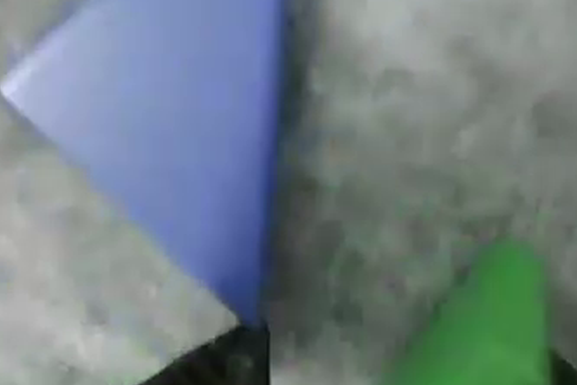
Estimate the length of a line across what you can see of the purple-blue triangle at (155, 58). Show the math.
Actual size: about 2.9 cm
Opposite edges: (33, 48), (283, 70)
Size in pixels = sqrt((283 - 33)^2 + (70 - 48)^2) = 251 px
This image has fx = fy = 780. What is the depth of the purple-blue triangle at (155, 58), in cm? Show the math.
Distance from the camera = focal length * actual size / size in pixels = 780 * 2.9 / 251 = 9.0 cm
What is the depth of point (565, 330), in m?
0.11
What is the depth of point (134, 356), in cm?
12.1
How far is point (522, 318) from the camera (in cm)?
8.7
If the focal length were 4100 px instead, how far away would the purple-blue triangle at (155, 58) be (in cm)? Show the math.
Distance from the camera = focal length * actual size / size in pixels = 4100 * 2.9 / 251 = 47.4 cm
